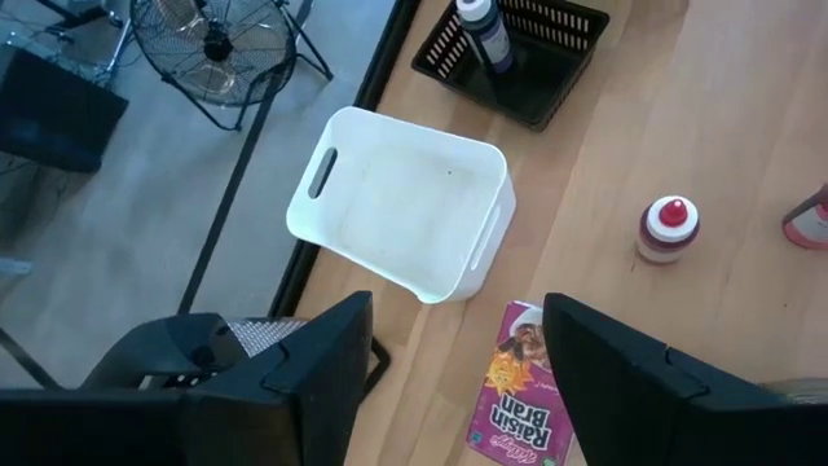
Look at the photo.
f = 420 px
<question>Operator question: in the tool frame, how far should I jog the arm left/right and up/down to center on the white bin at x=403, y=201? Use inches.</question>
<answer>1.1 inches left, 2.5 inches down.</answer>
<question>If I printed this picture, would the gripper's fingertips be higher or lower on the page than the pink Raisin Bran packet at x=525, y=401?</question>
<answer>Higher.</answer>
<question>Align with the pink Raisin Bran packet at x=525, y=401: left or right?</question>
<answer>Right.</answer>
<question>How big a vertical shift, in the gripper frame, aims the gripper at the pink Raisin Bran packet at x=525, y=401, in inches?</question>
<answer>6.9 inches down.</answer>
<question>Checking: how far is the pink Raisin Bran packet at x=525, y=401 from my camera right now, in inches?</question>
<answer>12.8 inches.</answer>
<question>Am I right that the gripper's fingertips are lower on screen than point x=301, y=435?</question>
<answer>No.</answer>
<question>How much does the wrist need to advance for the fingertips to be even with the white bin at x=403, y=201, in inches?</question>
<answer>13.5 inches.</answer>
